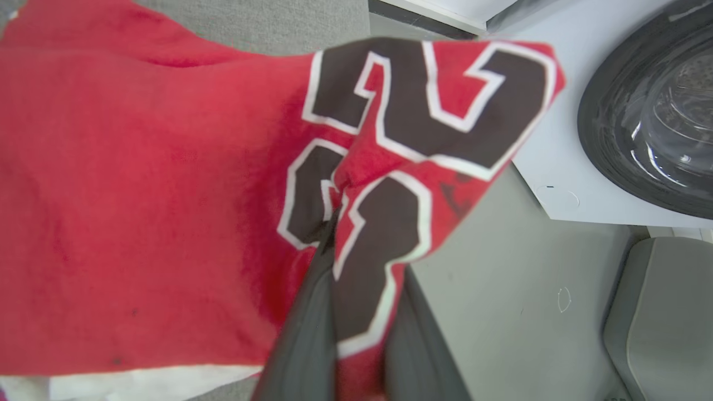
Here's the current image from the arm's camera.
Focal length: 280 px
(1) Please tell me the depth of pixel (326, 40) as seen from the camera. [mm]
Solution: 173
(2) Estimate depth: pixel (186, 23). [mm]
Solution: 133
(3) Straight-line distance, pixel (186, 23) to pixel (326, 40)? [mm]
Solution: 79
